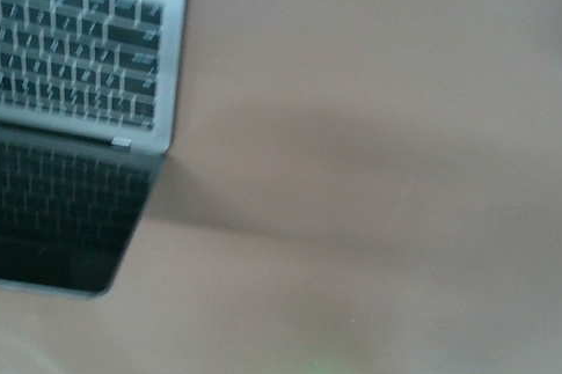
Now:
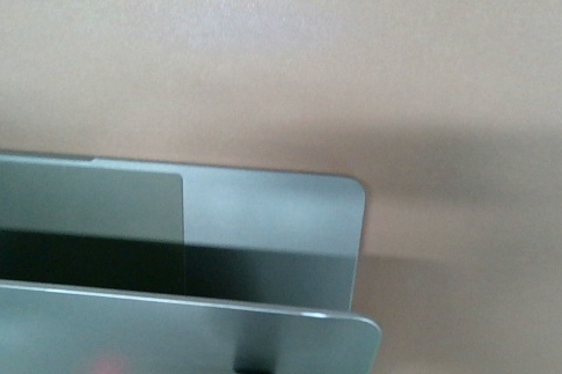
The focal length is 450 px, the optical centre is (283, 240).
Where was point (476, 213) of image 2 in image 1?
out of view
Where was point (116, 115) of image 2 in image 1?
out of view
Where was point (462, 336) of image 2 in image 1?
[264, 10]
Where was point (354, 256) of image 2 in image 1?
out of view
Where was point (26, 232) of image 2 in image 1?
out of view
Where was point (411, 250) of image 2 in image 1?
out of view
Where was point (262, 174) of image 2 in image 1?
out of view
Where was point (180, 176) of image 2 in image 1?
out of view
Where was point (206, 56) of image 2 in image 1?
out of view
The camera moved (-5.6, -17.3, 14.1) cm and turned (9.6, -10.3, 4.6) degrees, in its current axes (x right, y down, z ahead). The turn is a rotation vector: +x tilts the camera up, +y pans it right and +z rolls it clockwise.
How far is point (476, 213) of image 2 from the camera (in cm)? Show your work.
Same point in image 1: out of view, so can't triangulate
Depth ≈ 21.1 cm
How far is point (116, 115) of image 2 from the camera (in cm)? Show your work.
Same point in image 1: out of view, so can't triangulate
Depth ≈ 20.4 cm
